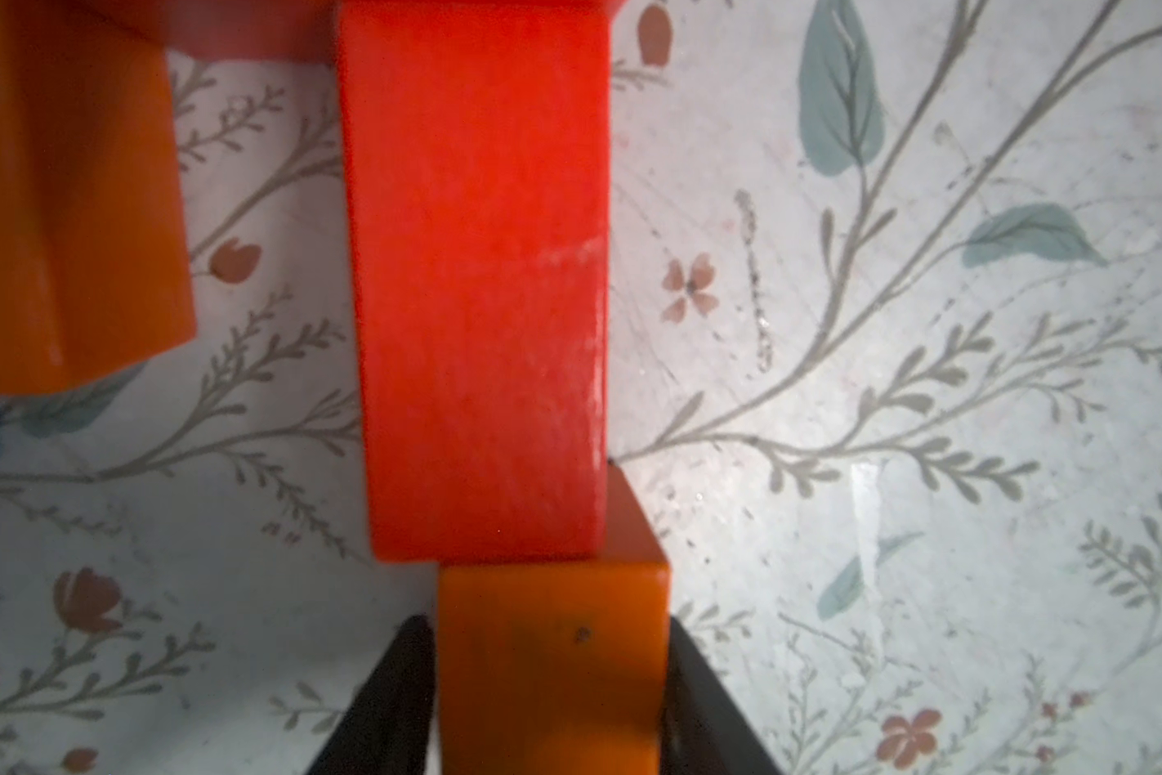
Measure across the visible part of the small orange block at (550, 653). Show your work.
Physical size ≈ 2.9 cm
Endpoints: (436, 653), (667, 653)
Size in the image = 667 - 436 = 231 px
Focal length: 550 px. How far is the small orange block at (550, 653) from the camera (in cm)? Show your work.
Depth = focal length · physical size / size in the image = 550 · 2.9 / 231 = 6.9 cm
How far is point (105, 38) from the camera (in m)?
0.066
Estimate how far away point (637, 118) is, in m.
0.087
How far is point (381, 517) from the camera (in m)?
0.065
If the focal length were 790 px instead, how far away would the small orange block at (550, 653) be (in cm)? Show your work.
Depth = focal length · physical size / size in the image = 790 · 2.9 / 231 = 9.9 cm
